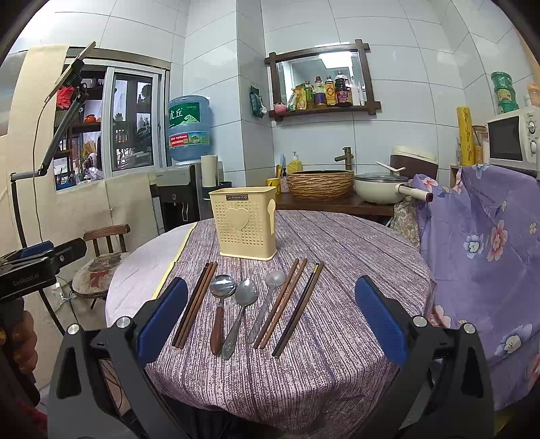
[request] For my depth test, please say which of the cream perforated utensil holder near <245, 223> and the purple striped cloth near <338, 270> is the farther object. Use a full sentence.
[reply] When the cream perforated utensil holder near <245, 223> and the purple striped cloth near <338, 270> are compared by camera distance, the farther is the cream perforated utensil holder.
[request] Between pixel <322, 98> and the purple striped cloth near <338, 270>, how far is it in cm? Use a full sentence.
[reply] Taking depth into account, the purple striped cloth near <338, 270> and pixel <322, 98> are 117.6cm apart.
[request] Given the wooden-handled spoon near <220, 304> and pixel <216, 118>, return the one farther from the camera. Use a full sentence.
[reply] For the wooden-handled spoon near <220, 304> versus pixel <216, 118>, the deeper object is pixel <216, 118>.
